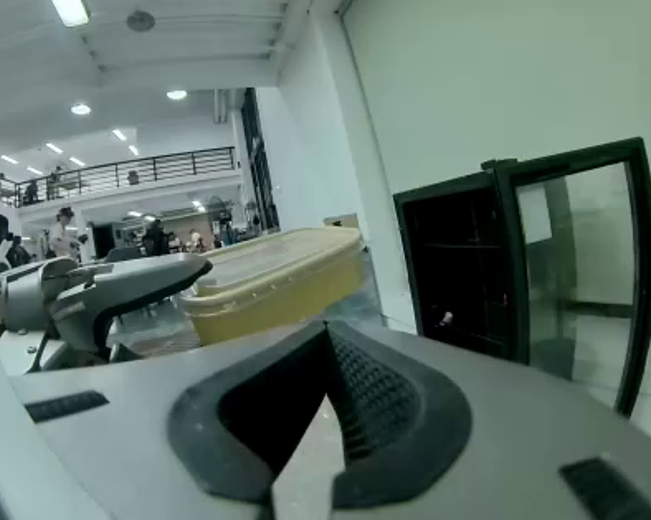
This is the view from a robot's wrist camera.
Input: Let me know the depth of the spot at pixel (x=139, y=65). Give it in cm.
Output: around 167.1cm
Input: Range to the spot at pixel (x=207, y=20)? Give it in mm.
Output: around 1397mm
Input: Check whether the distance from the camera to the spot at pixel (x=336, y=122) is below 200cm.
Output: yes
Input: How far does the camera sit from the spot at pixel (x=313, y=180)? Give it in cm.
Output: around 214.0cm
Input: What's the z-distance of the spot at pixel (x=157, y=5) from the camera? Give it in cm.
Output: around 106.5cm
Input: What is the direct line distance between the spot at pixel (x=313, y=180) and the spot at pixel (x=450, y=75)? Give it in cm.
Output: around 144.6cm
